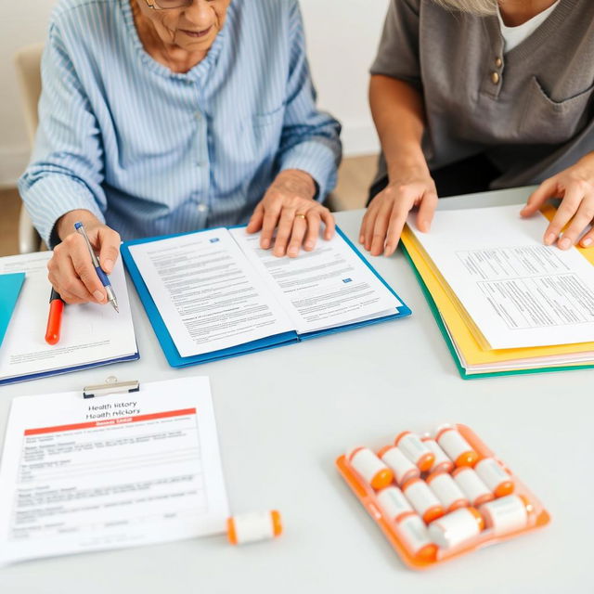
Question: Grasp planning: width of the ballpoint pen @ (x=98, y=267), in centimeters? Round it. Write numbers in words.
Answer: one centimetre

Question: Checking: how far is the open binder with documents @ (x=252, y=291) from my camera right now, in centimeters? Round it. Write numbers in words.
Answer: one hundred forty-five centimetres

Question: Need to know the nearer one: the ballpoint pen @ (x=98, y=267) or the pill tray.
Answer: the pill tray

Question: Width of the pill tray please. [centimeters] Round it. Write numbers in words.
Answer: twenty-one centimetres

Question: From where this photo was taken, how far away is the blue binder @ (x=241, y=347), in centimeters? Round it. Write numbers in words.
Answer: one hundred thirty-five centimetres

